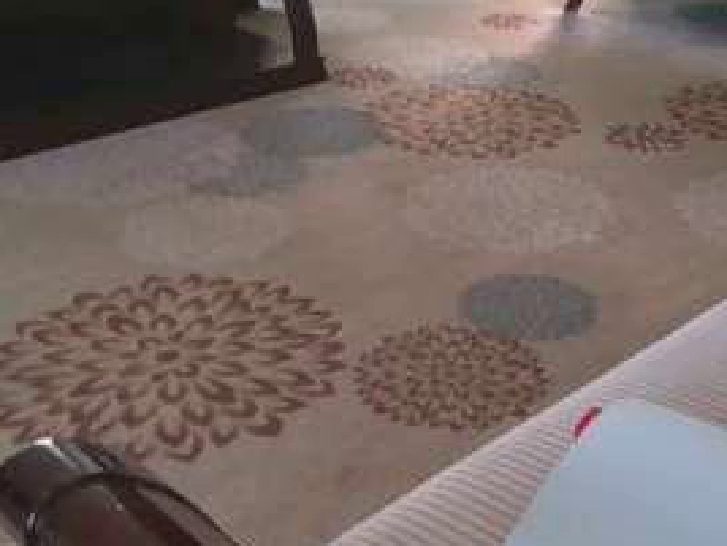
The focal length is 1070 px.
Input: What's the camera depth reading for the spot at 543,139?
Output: approx. 2.55 meters
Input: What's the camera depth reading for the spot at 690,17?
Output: approx. 3.54 meters
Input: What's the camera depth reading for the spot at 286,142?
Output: approx. 2.55 meters
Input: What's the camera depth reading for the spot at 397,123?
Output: approx. 2.66 meters
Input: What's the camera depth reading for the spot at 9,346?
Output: approx. 1.76 meters
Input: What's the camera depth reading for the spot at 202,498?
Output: approx. 1.40 meters
